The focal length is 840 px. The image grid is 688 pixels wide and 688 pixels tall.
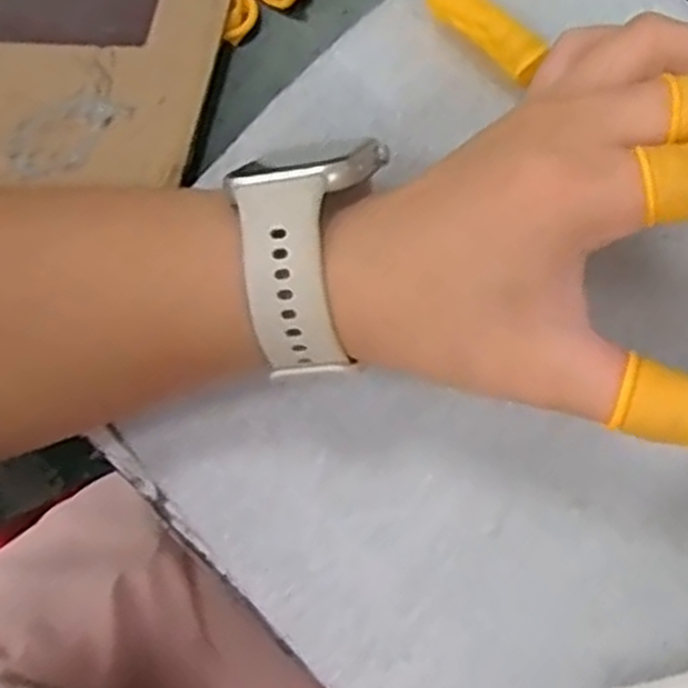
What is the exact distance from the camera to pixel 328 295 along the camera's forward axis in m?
0.219

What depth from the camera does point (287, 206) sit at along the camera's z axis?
0.222 m

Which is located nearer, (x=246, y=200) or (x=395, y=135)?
(x=246, y=200)

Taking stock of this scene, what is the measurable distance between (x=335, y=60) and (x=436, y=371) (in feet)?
0.397

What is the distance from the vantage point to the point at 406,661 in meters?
0.268

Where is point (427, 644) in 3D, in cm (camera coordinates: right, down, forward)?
(2.7, 8.4, 26.8)

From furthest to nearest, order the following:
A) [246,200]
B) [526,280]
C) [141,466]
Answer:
[141,466]
[246,200]
[526,280]

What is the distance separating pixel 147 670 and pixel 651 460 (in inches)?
11.06

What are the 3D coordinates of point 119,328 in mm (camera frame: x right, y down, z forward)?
(-58, -7, 248)

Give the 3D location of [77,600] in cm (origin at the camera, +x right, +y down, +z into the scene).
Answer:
(-11.4, 10.9, 44.9)

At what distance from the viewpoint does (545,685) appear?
259mm

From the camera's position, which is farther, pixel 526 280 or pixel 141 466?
pixel 141 466

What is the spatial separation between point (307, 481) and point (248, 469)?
19 mm

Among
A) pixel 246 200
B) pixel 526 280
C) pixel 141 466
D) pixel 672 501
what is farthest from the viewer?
pixel 141 466

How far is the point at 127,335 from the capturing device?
9.80 inches

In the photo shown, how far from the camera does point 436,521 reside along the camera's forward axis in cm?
27.0

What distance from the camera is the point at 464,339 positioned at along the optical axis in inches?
8.14

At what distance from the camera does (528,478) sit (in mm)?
266

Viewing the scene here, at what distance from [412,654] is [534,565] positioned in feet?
0.138

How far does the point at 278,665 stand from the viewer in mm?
472

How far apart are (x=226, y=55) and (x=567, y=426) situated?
17.1 centimetres

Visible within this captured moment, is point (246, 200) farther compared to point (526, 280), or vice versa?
point (246, 200)

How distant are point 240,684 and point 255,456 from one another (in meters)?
0.217
